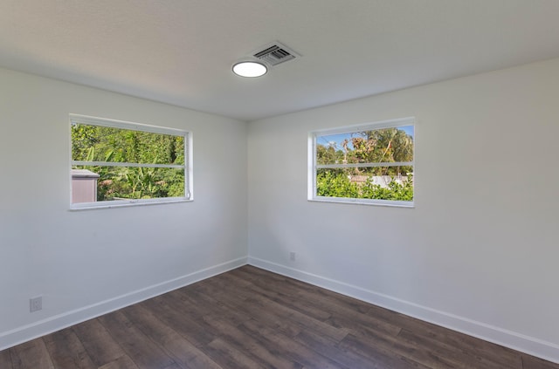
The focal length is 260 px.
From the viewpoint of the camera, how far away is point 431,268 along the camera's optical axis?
262 cm

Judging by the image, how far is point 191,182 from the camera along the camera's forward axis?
3627 mm

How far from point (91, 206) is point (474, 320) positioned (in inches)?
155

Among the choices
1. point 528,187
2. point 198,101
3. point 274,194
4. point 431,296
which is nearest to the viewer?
point 528,187

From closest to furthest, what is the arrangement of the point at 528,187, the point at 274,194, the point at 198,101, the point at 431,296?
the point at 528,187 → the point at 431,296 → the point at 198,101 → the point at 274,194

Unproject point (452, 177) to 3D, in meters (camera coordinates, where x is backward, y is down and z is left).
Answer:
(-2.50, -0.07, -1.66)

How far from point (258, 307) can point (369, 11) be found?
2884mm

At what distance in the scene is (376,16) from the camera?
5.00 ft

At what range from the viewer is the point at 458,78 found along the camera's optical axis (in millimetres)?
2438

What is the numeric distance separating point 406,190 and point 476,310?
126 centimetres

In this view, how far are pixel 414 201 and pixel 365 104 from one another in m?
1.23

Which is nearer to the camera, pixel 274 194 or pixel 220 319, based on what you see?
pixel 220 319

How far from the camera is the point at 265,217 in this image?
414 centimetres

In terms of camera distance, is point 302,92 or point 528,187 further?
point 302,92

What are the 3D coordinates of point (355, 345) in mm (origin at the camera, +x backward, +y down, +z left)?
(-2279, 1403, -660)

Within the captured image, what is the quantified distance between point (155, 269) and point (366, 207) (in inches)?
106

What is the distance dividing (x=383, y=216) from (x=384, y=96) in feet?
4.40

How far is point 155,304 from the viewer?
2998 mm

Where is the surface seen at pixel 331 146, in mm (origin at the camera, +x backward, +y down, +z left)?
(-3523, -519, -701)

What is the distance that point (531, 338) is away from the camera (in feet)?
7.04

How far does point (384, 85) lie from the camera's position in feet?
8.75

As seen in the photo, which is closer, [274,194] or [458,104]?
[458,104]

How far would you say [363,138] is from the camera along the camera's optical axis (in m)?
3.25
